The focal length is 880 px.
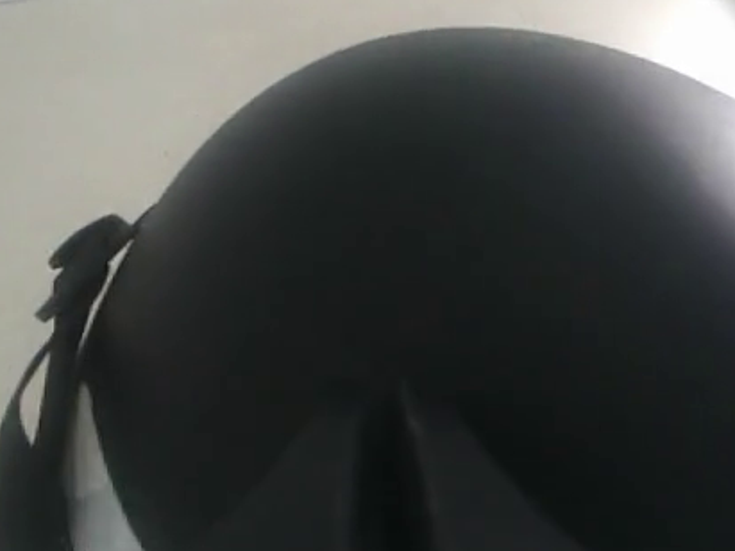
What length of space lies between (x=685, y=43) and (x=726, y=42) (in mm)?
94

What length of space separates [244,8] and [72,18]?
5.36 inches

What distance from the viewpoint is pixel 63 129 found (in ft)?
1.793

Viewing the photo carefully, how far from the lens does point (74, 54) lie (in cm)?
58.0

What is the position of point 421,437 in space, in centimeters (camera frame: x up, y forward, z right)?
(-1.8, 10.0, 0.6)

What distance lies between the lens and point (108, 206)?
1.745ft

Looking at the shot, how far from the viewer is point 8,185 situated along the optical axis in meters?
0.510

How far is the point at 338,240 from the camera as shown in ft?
0.420

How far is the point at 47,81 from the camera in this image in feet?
1.834

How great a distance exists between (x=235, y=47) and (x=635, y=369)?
586mm

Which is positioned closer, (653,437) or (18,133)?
(653,437)

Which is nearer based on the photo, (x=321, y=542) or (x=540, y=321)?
(x=321, y=542)

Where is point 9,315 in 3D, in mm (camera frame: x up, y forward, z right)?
(-21, 471, -187)

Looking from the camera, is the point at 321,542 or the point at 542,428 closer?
the point at 321,542

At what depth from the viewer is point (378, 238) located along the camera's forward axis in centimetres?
12.6

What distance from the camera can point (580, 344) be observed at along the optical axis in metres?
0.113

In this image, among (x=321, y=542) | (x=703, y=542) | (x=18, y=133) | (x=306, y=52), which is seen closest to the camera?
(x=321, y=542)

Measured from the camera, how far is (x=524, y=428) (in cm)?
11.1

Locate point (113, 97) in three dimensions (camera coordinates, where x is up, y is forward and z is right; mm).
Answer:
(116, 576, -165)

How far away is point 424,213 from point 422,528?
52 millimetres

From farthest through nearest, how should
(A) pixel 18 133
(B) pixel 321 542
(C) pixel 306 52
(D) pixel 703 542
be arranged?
(C) pixel 306 52 > (A) pixel 18 133 > (D) pixel 703 542 > (B) pixel 321 542
